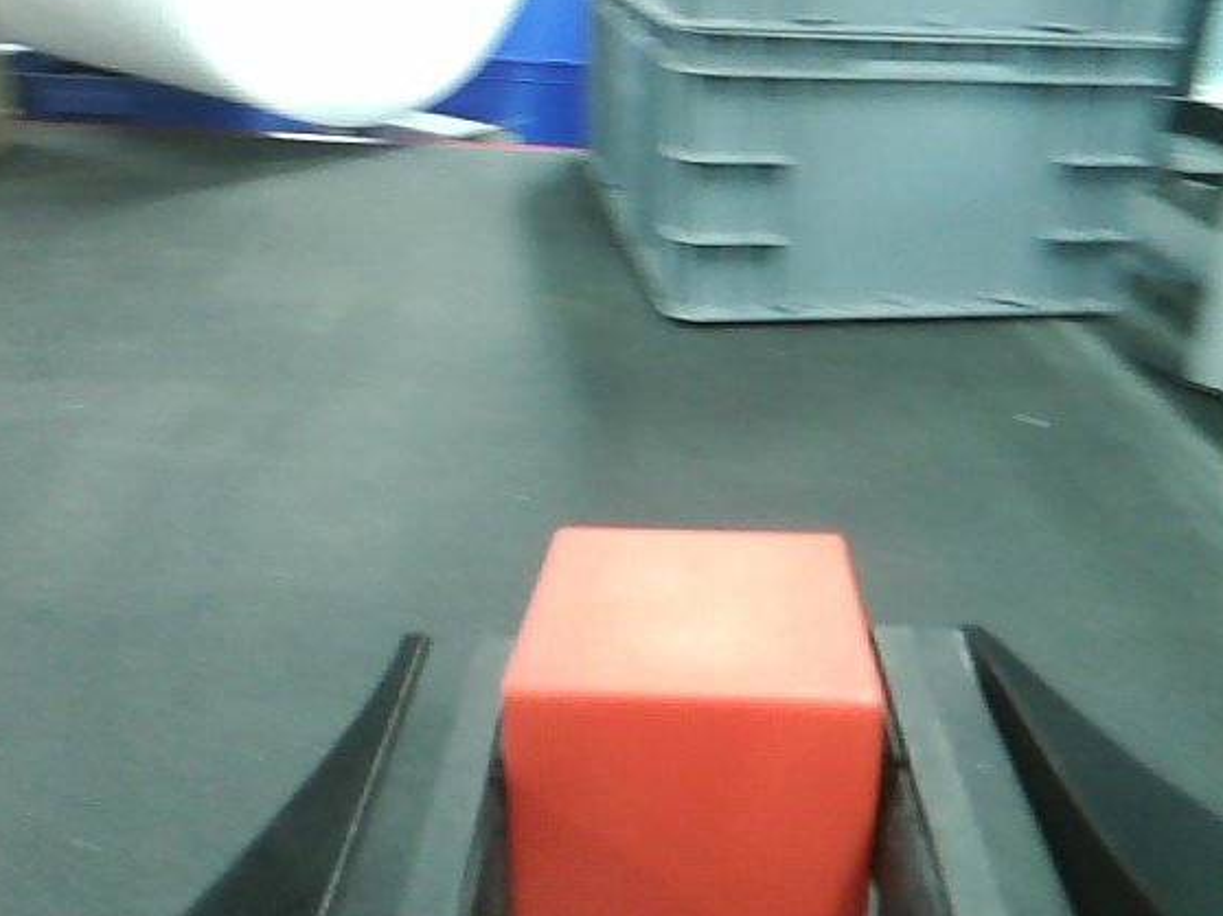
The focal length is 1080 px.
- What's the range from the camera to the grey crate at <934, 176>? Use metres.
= 0.872
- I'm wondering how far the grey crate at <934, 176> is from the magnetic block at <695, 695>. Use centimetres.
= 83.5
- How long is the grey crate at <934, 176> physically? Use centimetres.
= 53.7
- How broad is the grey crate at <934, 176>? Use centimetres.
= 22.2
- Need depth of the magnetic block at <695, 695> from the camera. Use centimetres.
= 9.0
